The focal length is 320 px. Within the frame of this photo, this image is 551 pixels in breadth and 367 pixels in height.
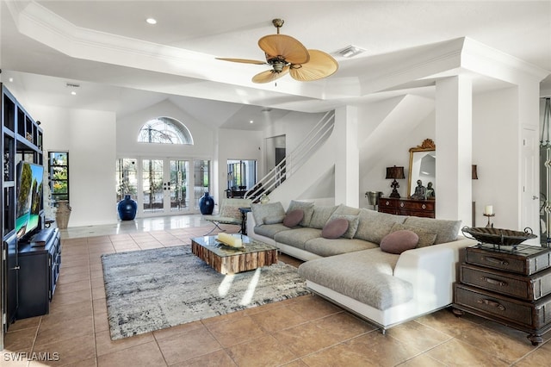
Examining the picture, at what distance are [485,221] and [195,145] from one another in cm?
875

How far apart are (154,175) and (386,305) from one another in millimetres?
9462

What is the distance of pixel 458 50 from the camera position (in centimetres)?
405

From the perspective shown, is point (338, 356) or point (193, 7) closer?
point (338, 356)

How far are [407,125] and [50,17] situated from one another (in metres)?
5.87

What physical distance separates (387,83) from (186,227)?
570 centimetres

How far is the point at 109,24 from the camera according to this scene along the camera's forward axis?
11.6 ft

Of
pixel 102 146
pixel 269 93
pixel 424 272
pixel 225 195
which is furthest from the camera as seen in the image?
pixel 225 195

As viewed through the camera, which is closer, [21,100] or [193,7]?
[193,7]

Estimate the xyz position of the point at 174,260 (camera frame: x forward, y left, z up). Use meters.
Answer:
(4.88, 1.53, -1.17)

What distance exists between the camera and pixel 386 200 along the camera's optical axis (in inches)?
258

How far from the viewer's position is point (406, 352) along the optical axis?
238cm

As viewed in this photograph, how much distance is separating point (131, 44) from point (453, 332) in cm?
461

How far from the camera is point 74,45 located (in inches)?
145

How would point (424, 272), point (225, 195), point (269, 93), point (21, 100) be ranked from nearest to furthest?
point (424, 272)
point (269, 93)
point (21, 100)
point (225, 195)

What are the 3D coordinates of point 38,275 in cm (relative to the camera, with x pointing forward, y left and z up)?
(303, 223, -86)

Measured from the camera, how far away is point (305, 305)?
128 inches

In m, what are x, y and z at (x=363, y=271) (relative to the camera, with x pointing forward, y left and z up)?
(2.94, -0.80, -0.80)

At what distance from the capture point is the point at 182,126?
11.0 meters

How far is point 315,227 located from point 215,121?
667cm

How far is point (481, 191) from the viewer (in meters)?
5.35

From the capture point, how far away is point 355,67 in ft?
16.5

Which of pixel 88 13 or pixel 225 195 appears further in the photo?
pixel 225 195
